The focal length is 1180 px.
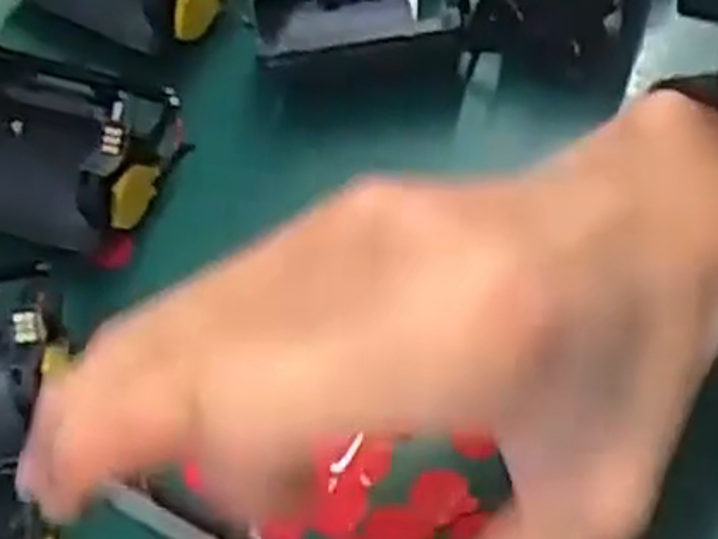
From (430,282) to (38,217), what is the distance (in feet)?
0.642

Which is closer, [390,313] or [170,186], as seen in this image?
[390,313]

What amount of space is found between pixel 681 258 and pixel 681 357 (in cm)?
2.1

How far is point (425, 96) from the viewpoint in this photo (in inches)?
15.61

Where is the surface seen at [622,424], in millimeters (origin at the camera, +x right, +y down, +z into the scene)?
(54, 32, 234)

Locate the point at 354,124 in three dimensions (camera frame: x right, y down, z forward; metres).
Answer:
(-0.001, -0.049, 0.398)

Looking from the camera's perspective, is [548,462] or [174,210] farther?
[174,210]

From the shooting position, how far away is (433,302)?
20.3cm

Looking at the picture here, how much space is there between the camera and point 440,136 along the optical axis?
403mm

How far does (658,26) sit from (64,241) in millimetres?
203

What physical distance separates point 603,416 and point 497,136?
0.187 m

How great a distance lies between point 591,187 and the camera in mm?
246

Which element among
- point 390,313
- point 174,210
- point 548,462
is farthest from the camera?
point 174,210

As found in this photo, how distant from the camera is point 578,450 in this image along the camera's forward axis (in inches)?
9.07

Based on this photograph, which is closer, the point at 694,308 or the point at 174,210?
the point at 694,308

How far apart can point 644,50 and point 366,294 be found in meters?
0.215

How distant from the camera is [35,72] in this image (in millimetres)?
381

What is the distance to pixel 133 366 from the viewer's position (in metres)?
0.239

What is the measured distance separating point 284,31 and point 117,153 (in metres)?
0.083

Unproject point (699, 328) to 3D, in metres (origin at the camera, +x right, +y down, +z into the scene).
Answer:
(0.074, 0.013, 0.248)

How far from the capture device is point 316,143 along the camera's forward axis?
40.0 centimetres

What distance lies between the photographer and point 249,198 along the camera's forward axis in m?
0.395

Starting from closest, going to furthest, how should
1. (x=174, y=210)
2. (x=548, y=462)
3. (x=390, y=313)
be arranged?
(x=390, y=313), (x=548, y=462), (x=174, y=210)
